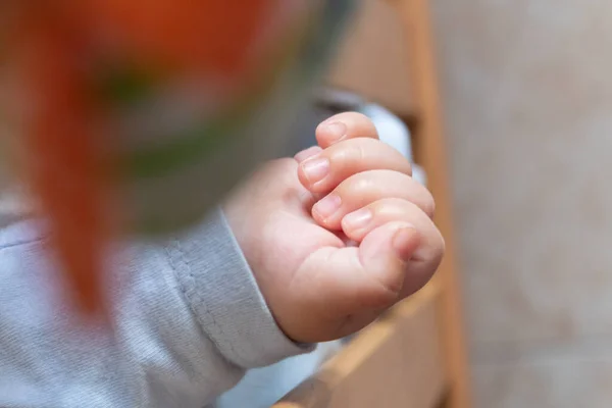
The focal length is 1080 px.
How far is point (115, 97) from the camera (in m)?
0.125
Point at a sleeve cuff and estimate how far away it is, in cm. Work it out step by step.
Location: (227, 296)
Edge pixels: (191, 233), (268, 363)
Size in the image = sqrt((268 - 191)^2 + (363 - 233)^2) = 151 px
True size: about 3.6 cm
Distance = focal length * true size / size in the image = 1080 * 3.6 / 151 = 25.7 cm
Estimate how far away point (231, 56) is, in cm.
12.6
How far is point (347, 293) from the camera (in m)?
0.242
